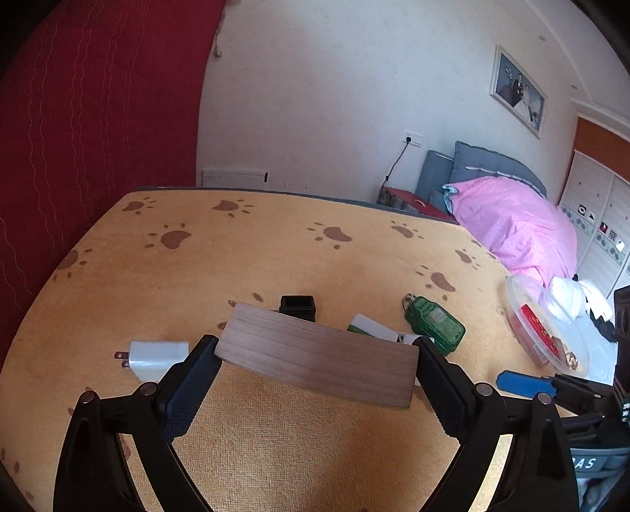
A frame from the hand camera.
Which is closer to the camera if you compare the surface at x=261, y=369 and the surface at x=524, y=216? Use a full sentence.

Between the surface at x=261, y=369 and the surface at x=524, y=216, the one closer to the camera is the surface at x=261, y=369.

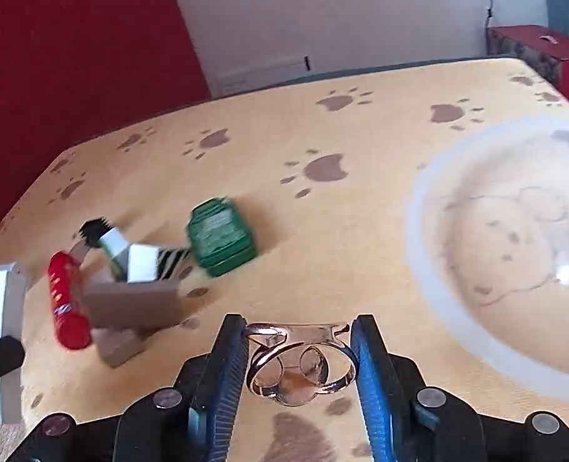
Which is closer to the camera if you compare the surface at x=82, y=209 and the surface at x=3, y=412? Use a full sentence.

Between the surface at x=82, y=209 and the surface at x=3, y=412, the one closer to the camera is the surface at x=3, y=412.

